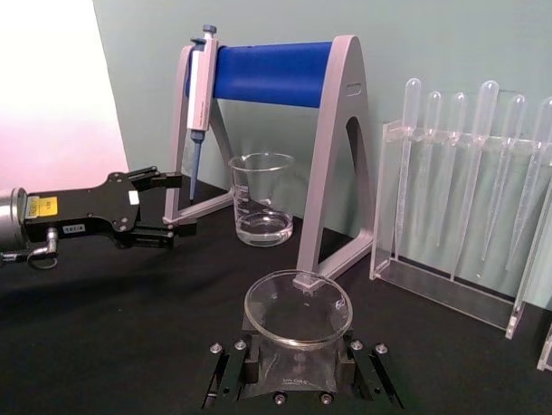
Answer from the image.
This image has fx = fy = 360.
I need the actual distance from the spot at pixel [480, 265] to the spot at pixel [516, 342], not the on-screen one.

9.5cm.

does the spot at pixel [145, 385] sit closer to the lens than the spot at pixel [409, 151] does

Yes.

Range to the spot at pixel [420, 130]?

35.6cm.

